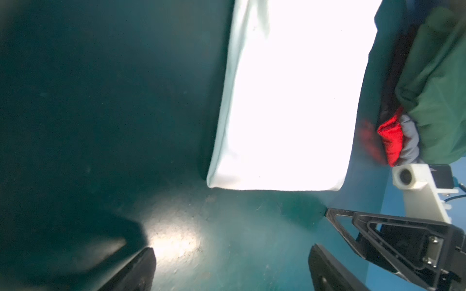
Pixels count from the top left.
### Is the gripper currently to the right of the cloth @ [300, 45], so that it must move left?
no

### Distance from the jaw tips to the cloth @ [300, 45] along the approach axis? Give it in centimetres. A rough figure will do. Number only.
10

